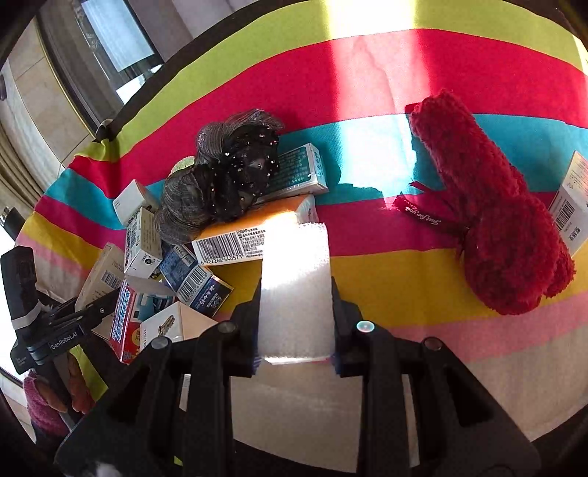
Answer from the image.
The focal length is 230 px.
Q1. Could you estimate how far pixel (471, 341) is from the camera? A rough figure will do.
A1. approx. 0.08 m

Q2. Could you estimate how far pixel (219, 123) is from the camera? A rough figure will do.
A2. approx. 0.15 m

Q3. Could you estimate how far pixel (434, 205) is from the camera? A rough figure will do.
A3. approx. 0.13 m

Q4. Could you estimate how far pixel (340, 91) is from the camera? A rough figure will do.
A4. approx. 0.15 m

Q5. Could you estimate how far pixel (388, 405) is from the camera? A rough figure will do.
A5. approx. 0.04 m

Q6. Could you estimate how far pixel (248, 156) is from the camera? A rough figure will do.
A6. approx. 0.14 m

